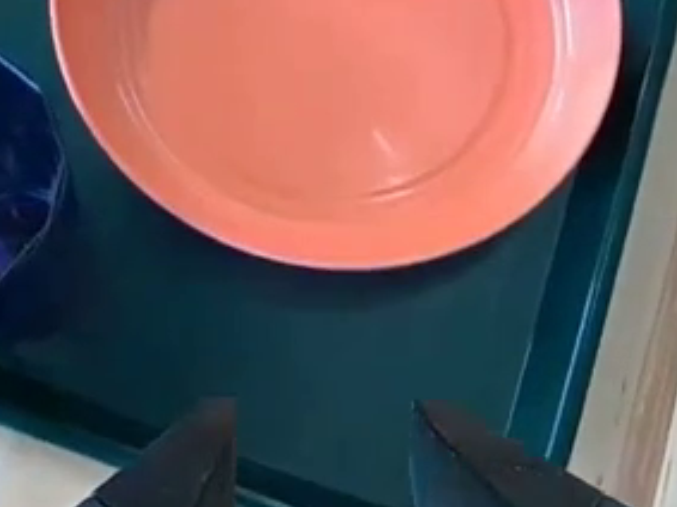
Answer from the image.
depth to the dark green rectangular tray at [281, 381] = 0.331 m
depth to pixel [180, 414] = 0.321 m
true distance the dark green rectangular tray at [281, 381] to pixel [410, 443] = 0.061 m
